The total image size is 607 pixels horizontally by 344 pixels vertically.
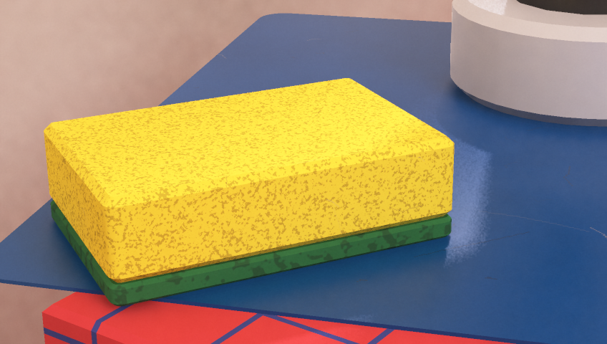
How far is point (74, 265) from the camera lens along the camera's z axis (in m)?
0.329

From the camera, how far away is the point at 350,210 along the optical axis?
325mm

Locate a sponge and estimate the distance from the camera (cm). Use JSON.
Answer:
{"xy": [245, 186], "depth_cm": 30.9}

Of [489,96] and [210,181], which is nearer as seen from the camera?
[210,181]

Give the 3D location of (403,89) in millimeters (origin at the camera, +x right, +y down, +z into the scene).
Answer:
(38, -31, 466)

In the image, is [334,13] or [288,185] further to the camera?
[334,13]

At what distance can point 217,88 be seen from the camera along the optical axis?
470 mm

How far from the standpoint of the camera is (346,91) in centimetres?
37.1

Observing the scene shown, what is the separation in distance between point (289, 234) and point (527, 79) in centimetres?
14.1

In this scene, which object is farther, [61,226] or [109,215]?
[61,226]

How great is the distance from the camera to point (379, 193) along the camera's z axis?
1.073 ft

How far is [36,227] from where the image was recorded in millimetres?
352

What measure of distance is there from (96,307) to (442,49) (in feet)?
0.816

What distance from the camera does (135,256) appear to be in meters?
0.302

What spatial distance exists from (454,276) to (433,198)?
2.5 cm

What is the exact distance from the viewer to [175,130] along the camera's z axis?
0.340 metres

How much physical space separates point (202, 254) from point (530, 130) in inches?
6.14

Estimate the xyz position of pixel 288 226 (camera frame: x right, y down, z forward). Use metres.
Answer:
(-0.004, 0.014, 0.318)
